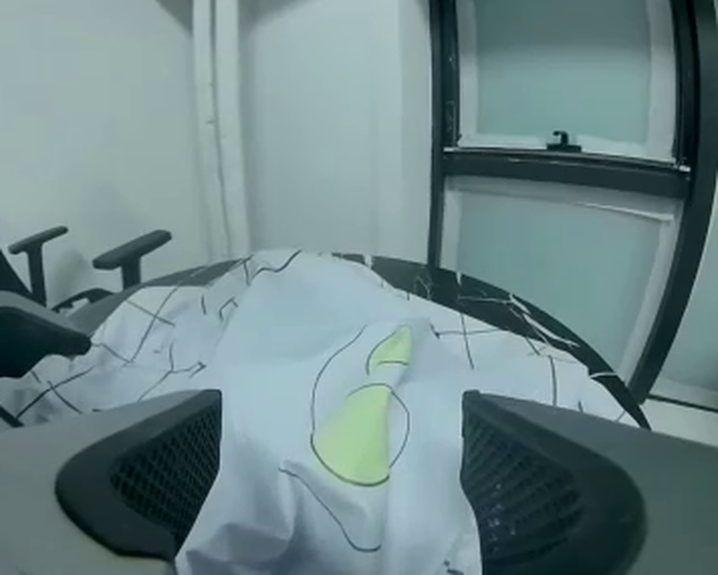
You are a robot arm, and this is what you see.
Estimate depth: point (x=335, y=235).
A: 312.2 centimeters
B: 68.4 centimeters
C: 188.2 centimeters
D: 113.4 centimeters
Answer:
D
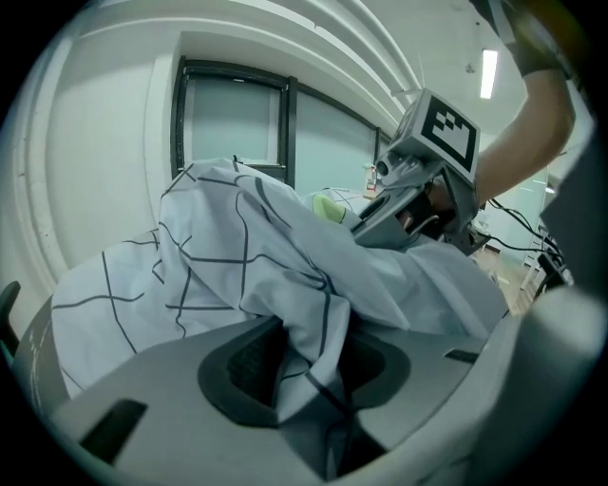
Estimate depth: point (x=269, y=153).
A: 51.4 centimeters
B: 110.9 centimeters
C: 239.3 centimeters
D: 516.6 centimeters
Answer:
B
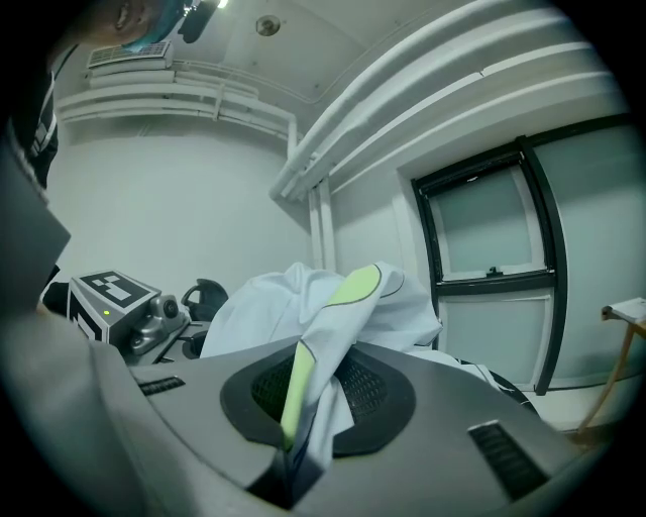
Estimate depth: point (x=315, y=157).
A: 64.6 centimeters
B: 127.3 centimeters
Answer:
B
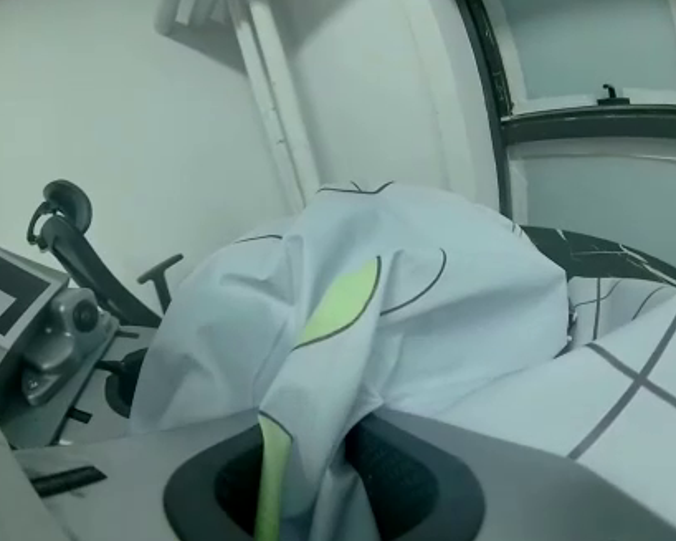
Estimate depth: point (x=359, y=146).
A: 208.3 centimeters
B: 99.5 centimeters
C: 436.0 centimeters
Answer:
B
